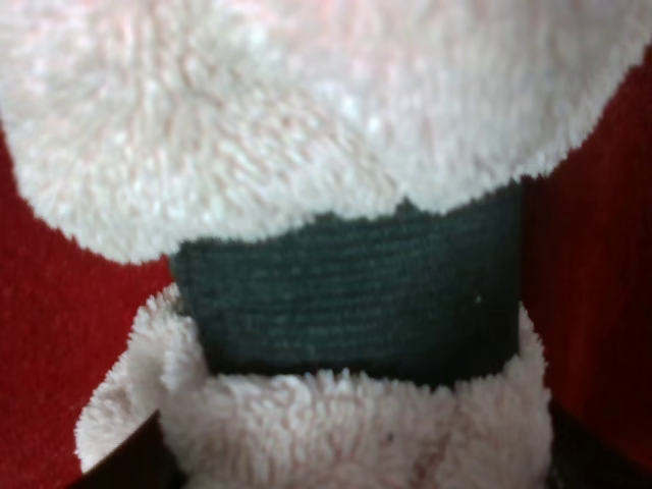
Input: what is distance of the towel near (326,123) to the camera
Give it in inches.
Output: 2.6 inches
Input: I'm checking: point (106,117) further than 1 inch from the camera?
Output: yes
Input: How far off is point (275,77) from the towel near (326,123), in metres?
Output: 0.007 metres
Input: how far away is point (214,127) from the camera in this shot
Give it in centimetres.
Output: 6.8 centimetres
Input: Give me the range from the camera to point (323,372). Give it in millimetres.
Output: 78 millimetres
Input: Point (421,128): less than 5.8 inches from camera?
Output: yes
